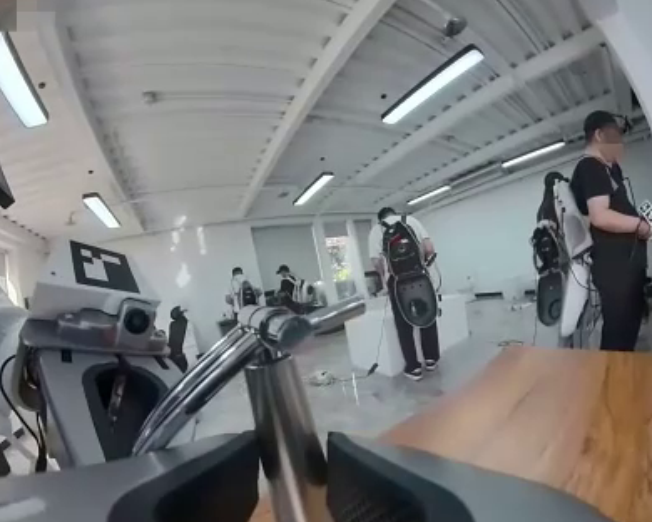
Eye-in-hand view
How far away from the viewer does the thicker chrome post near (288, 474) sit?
The thicker chrome post near (288, 474) sits about 0.08 m away.
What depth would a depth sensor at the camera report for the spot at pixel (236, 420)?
The depth is 2.06 m.
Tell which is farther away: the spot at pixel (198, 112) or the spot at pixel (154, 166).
I think the spot at pixel (154, 166).
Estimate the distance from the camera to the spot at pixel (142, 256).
The depth is 4.33 m.
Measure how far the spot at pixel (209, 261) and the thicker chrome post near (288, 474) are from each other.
approx 5.37 m
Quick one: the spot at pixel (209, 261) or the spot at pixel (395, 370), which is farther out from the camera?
The farther one is the spot at pixel (209, 261).
